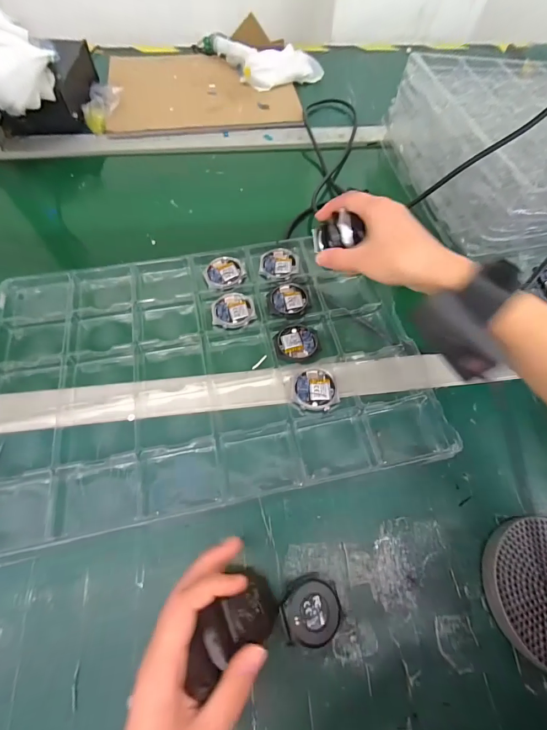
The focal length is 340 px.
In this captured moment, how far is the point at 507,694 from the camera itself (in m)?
0.257

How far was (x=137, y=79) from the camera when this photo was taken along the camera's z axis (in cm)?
58.5

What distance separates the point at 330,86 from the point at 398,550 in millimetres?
772

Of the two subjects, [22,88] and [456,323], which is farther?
[22,88]

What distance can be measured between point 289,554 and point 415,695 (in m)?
0.131

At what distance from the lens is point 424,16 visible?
112.4 cm

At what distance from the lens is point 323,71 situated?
640 millimetres

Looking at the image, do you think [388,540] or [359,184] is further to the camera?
[359,184]

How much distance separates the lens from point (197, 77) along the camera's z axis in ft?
2.006

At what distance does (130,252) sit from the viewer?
70.4 cm

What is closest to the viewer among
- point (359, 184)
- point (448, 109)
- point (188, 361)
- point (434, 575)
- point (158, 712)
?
point (158, 712)

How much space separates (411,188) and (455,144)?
0.093 metres

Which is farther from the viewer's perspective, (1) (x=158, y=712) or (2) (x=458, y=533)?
(2) (x=458, y=533)

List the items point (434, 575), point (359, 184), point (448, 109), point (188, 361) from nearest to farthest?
point (434, 575)
point (188, 361)
point (448, 109)
point (359, 184)

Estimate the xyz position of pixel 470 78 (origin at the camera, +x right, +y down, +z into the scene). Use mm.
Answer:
(271, -394, 468)

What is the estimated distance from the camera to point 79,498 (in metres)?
0.304

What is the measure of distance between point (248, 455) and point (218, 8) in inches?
74.24

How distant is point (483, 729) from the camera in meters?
0.248

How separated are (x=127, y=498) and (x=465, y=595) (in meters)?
0.302

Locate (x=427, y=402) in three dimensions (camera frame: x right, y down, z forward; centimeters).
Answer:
(16.0, 3.9, 35.5)

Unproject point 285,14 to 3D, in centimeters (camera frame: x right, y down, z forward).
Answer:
(4.4, -131.2, 127.7)

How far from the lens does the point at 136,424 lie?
33.5 cm

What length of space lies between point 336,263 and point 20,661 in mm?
410
